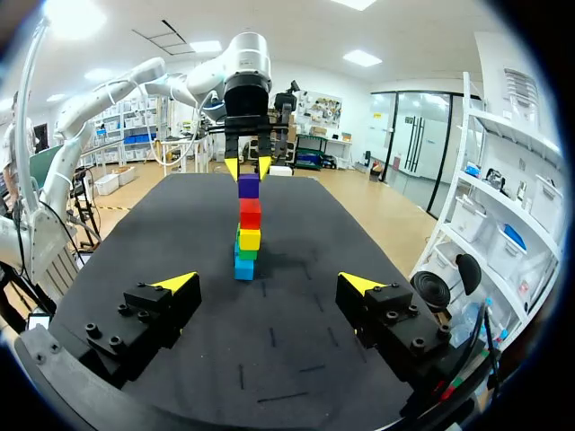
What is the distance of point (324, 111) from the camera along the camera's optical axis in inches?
164.18

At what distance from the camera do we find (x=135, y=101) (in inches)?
118.79

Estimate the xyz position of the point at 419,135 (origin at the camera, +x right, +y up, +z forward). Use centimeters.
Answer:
(290.9, 150.0, 280.3)

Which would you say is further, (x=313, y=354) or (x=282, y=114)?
(x=282, y=114)

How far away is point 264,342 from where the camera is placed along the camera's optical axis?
204 mm

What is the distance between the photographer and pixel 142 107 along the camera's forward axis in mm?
3132

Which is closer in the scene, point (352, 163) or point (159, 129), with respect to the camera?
point (159, 129)

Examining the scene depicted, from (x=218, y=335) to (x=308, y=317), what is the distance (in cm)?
13.2

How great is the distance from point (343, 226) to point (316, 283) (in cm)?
23.8

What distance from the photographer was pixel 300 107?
4.080 m

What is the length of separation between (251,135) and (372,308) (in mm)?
311

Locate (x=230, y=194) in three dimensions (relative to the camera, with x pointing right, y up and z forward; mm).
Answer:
(-148, 49, 617)

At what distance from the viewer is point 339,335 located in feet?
0.711

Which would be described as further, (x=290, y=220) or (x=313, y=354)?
(x=290, y=220)

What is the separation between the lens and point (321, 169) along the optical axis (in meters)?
4.245

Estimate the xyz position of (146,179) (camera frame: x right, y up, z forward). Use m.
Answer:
(-2.258, 0.531, 2.771)

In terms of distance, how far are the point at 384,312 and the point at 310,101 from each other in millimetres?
4854

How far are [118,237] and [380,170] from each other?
15.368 feet

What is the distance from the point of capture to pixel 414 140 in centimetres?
294.4

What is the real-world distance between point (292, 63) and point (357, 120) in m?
2.235

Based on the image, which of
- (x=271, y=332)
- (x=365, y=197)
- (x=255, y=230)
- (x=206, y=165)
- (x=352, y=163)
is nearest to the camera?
(x=271, y=332)

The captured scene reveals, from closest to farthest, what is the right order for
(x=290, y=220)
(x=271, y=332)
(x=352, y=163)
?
1. (x=271, y=332)
2. (x=290, y=220)
3. (x=352, y=163)

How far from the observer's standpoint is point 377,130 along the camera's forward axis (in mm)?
4058
